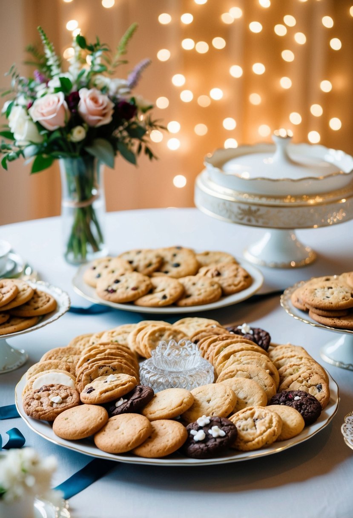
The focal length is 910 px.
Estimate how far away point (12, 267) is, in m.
1.450
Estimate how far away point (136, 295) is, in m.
1.396
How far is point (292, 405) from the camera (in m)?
1.089
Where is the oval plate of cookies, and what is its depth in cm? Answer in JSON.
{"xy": [178, 456], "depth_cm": 103.2}
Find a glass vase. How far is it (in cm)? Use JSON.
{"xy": [83, 208], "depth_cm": 157.8}
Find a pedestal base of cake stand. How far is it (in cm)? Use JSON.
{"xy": [279, 251], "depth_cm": 160.4}
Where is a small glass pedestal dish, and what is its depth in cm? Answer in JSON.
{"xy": [176, 367], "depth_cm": 116.0}
